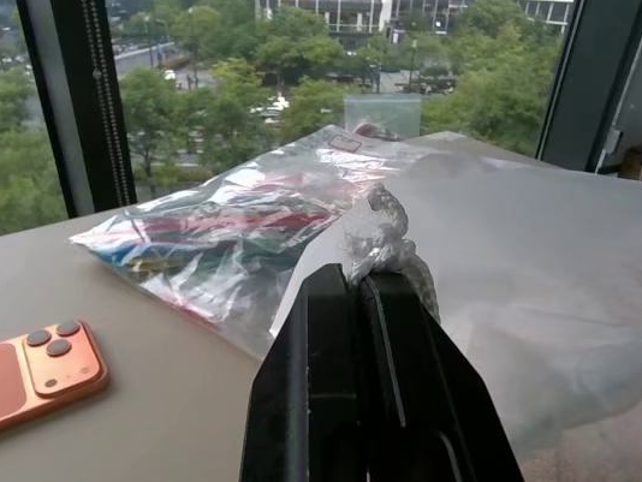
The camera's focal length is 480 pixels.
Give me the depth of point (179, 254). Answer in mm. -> Somewhere near 377 mm.
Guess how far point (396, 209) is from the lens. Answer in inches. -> About 4.2 in.
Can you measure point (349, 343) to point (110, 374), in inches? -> ~10.5 in
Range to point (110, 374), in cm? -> I'd say 28.7 cm.
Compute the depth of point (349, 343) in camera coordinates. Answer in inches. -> The camera is 2.7 in from point (349, 343).
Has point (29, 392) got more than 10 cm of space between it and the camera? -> Yes.
